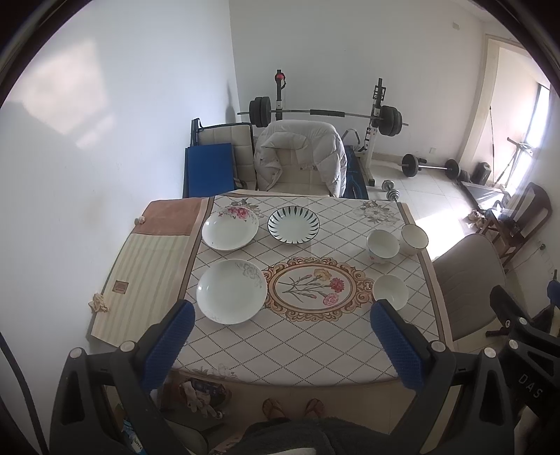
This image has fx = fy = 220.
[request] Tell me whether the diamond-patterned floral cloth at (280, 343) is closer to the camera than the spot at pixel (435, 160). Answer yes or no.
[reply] yes
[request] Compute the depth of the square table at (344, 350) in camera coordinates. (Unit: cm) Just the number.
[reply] 48.9
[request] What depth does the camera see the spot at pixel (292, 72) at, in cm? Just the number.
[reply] 175.3
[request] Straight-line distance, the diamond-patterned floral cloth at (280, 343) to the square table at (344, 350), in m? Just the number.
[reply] 0.169
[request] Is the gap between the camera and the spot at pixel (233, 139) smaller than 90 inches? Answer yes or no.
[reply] yes
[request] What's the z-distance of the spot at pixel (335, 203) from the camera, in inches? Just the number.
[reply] 33.2
